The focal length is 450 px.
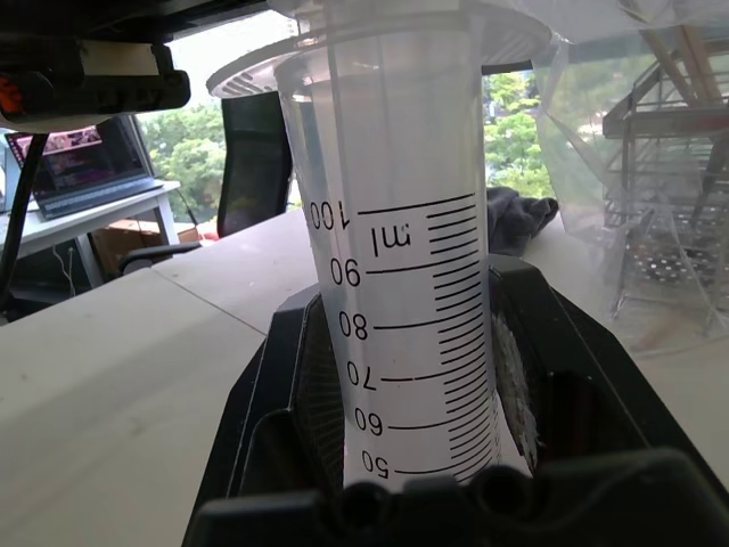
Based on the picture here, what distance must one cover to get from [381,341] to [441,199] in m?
0.027

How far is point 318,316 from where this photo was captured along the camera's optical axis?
8.5 cm

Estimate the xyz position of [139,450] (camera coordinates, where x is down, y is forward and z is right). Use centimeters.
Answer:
(10.1, 25.0, -12.5)

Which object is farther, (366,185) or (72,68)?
(72,68)

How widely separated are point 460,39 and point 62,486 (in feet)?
0.916

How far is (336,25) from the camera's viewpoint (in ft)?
0.225

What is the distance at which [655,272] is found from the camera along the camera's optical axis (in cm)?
29.6

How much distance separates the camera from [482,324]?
0.277 feet

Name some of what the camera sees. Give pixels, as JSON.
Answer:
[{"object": "clear plastic syringe", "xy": [399, 296]}]

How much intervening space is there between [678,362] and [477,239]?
9.73 inches

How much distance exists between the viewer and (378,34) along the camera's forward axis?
0.222 ft

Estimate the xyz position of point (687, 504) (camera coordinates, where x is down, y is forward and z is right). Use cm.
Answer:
(2.6, 5.0, 3.7)

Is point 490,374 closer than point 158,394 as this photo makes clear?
Yes

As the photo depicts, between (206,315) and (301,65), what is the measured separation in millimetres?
379

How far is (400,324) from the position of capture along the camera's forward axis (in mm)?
79

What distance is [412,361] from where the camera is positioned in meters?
0.081

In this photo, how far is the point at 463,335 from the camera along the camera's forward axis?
0.269ft

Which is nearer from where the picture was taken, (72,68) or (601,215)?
(72,68)
